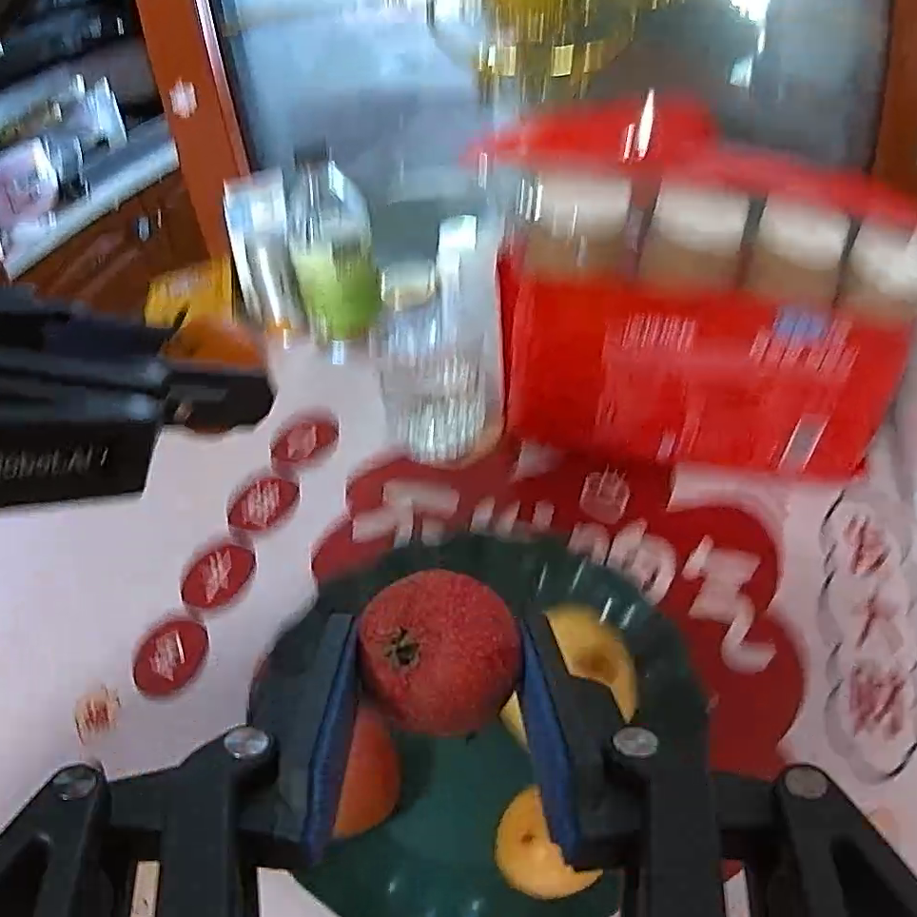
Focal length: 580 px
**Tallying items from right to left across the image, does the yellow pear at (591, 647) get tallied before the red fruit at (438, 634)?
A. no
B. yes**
B. yes

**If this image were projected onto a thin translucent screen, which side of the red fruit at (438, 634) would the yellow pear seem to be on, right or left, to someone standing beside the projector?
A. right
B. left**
A. right

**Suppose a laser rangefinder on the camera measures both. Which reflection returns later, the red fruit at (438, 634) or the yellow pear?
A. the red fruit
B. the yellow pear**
B. the yellow pear

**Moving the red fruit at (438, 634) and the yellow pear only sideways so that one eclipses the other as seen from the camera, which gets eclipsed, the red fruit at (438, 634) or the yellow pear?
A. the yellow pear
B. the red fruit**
A. the yellow pear

